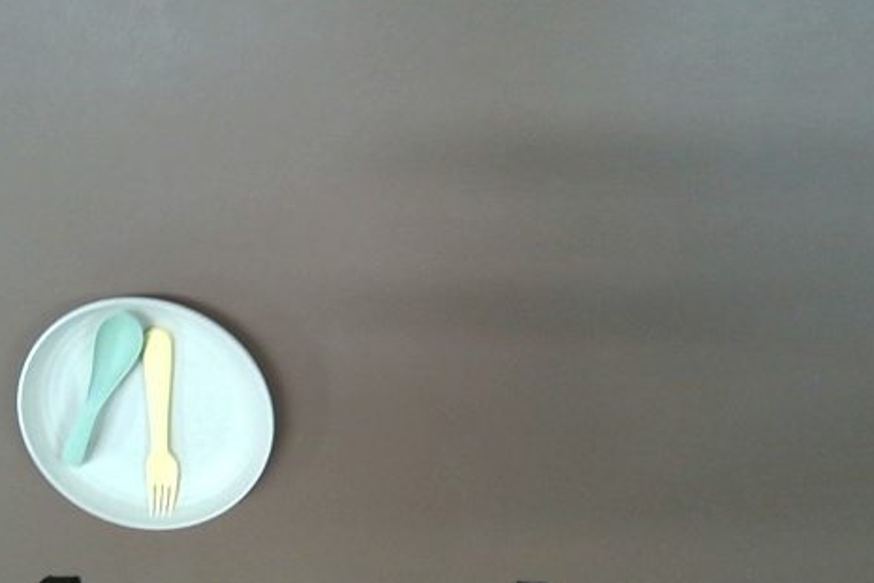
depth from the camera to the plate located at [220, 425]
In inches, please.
approx. 23.0 in

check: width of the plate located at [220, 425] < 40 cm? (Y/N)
Y

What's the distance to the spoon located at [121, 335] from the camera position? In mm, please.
approx. 550 mm

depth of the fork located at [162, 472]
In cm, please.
approx. 59.5 cm

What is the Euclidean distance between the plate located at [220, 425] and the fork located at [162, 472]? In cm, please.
approx. 6.4 cm

